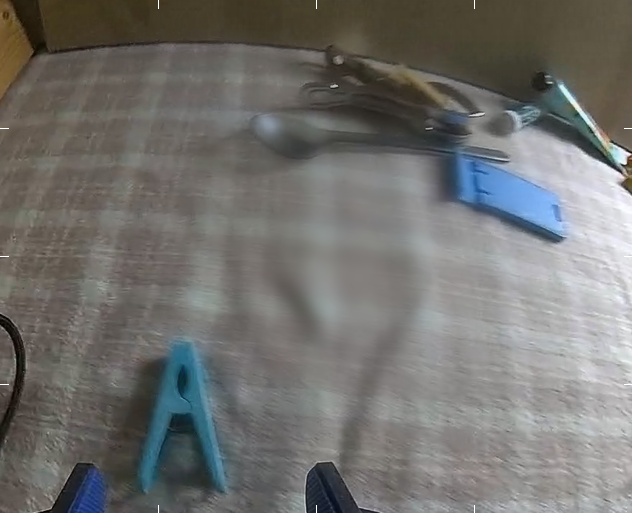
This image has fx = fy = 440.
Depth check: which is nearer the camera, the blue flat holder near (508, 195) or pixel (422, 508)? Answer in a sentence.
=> That's pixel (422, 508).
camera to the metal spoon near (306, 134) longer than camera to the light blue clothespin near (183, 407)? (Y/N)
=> Y
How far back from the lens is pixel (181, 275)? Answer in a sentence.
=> It's 21.2 cm away.
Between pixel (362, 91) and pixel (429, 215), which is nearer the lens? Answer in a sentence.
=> Pixel (429, 215) is closer.
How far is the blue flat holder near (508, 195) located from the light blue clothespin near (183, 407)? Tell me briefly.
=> Roughly 24.8 cm in a straight line.
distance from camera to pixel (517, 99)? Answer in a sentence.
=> It's 36.8 cm away.
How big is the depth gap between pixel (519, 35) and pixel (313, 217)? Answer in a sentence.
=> It's 7.2 cm farther away.
